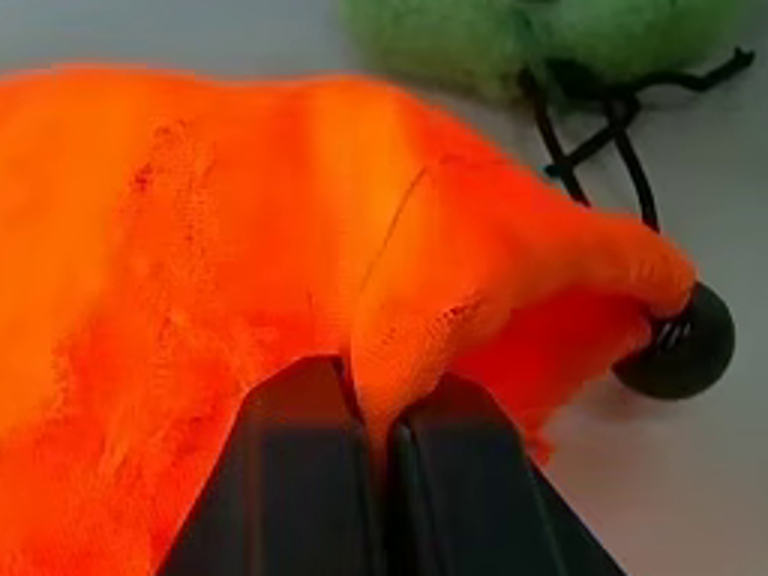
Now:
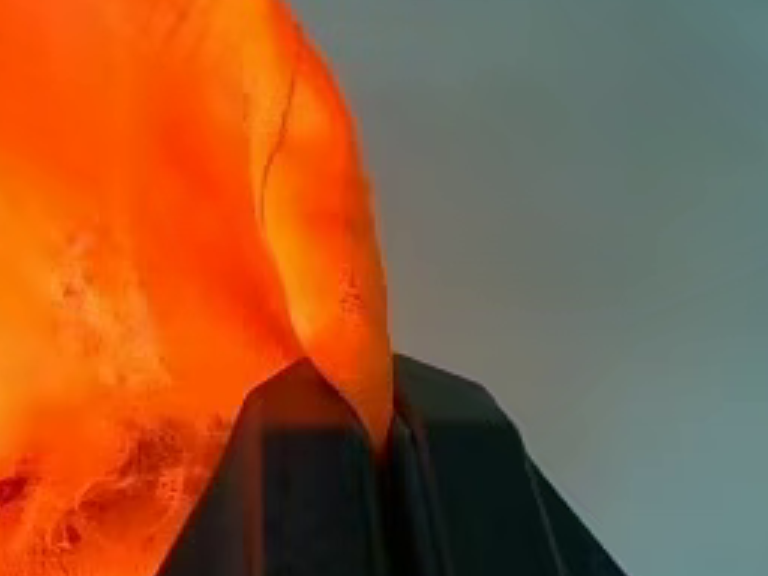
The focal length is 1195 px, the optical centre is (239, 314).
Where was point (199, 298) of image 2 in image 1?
hidden
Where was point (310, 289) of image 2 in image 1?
moved
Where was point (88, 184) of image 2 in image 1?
hidden
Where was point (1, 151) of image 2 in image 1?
hidden
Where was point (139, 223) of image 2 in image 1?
hidden
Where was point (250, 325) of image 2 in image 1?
out of view
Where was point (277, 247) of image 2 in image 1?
moved
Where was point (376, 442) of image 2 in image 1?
on the gripper
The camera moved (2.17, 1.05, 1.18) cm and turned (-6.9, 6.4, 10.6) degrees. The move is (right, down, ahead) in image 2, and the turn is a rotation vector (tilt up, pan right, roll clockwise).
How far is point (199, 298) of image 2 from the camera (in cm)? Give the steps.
Match in image 1: hidden, so can't triangulate
Depth ≈ 11.6 cm
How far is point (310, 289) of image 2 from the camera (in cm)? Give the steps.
Match in image 1: it moved, so can't triangulate
Depth ≈ 9.0 cm
